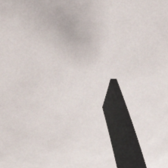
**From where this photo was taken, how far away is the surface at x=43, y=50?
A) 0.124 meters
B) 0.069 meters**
A

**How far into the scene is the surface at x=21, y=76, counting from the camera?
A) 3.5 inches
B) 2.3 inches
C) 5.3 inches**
C

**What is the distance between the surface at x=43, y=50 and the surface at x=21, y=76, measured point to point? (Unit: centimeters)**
2.3 centimeters

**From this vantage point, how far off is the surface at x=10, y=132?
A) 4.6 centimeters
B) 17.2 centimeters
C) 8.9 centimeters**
B

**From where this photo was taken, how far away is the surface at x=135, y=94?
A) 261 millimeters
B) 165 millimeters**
B

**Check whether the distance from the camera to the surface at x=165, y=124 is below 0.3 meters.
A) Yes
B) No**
A

